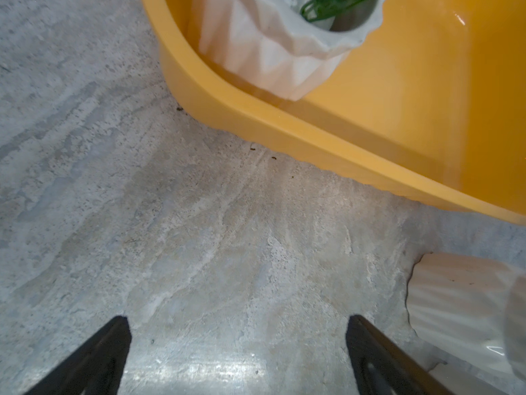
Q1. Depth reading at the white ribbed pot at pixel <472, 299>? A rough figure will do. Don't use digits.
A1. Eight inches.

Q2. In order to align with the white ribbed pot at pixel <472, 299>, should the arm translate left or right?
A2. Right.

